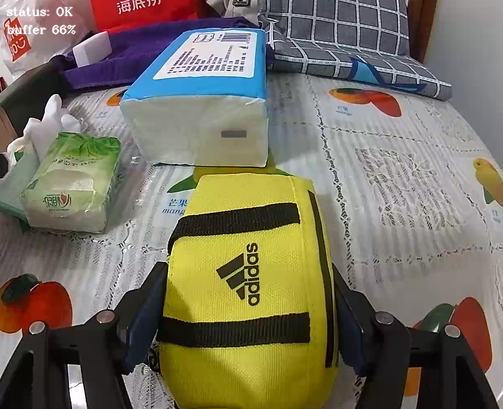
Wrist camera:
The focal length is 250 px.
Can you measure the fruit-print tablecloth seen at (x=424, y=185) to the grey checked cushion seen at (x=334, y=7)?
Around 32.6 centimetres, point to point.
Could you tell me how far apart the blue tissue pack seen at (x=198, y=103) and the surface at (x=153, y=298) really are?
Roughly 10.1 centimetres in a straight line.
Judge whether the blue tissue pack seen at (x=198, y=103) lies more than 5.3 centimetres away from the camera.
yep
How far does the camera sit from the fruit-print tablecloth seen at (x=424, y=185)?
Roughly 16.1 centimetres from the viewpoint.
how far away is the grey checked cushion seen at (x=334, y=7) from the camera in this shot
Maybe 29.7 centimetres.
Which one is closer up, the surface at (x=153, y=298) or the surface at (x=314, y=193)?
The closer one is the surface at (x=153, y=298).
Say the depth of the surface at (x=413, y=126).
Looks like 21.1 centimetres.
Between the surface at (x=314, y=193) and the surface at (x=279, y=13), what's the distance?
My estimate is 34.1 centimetres.
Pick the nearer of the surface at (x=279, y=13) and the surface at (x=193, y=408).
The surface at (x=193, y=408) is closer.
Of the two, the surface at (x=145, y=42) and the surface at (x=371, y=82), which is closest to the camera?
The surface at (x=371, y=82) is the nearer one.
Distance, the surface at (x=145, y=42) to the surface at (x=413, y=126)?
They're about 45.7 centimetres apart.
